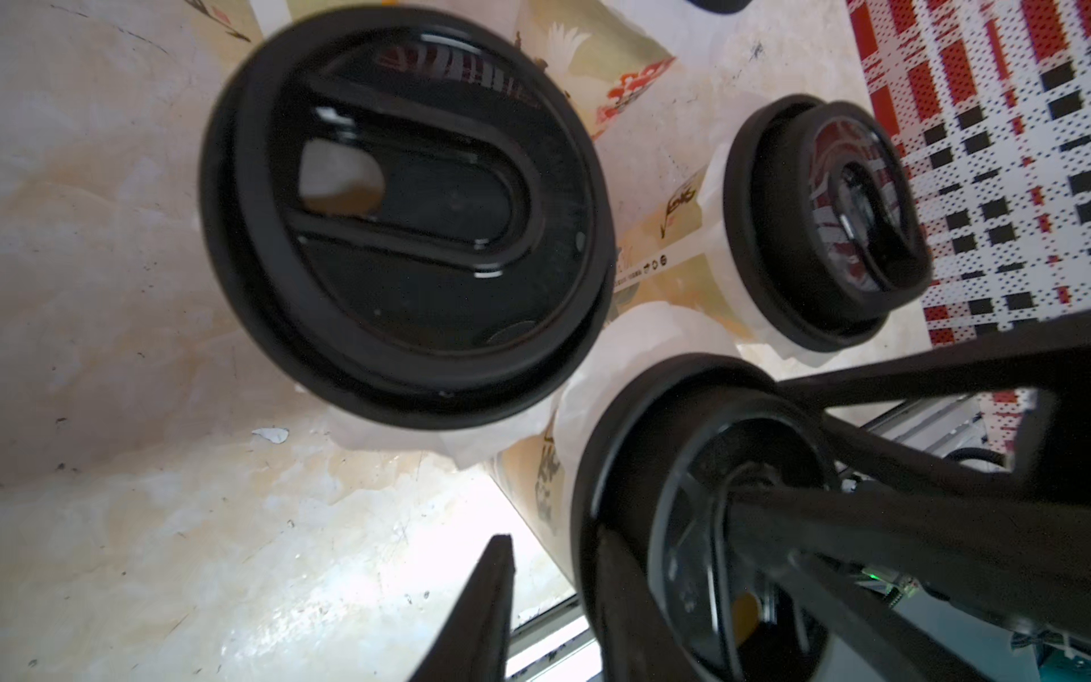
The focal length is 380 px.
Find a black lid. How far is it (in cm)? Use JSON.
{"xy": [426, 296], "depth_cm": 7.1}
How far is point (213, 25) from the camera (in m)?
0.116
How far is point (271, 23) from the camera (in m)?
0.108
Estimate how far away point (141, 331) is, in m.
0.195
